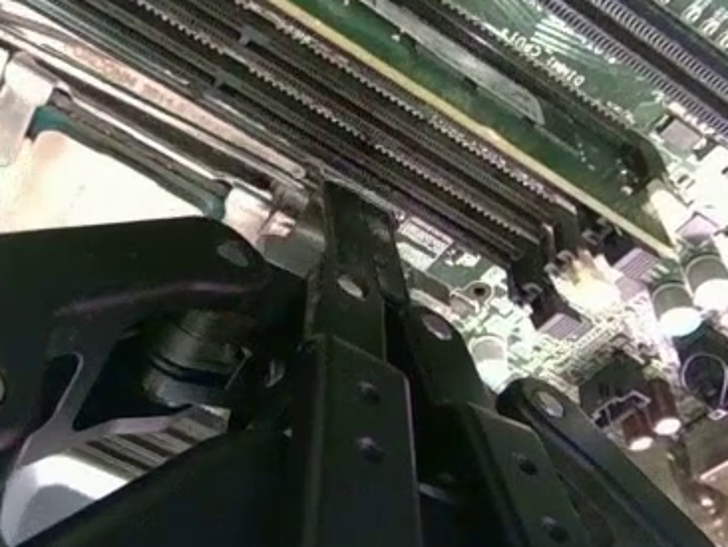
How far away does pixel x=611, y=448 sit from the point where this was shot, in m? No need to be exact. The depth is 0.12 m.
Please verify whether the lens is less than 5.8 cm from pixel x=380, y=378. Nope.
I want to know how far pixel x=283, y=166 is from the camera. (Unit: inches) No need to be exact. Estimated at 6 in.
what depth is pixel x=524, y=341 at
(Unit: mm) Somewhere near 190 mm.
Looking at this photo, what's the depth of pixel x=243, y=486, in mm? The depth is 81 mm.
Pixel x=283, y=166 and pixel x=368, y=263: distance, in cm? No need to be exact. About 4 cm, straight-line.
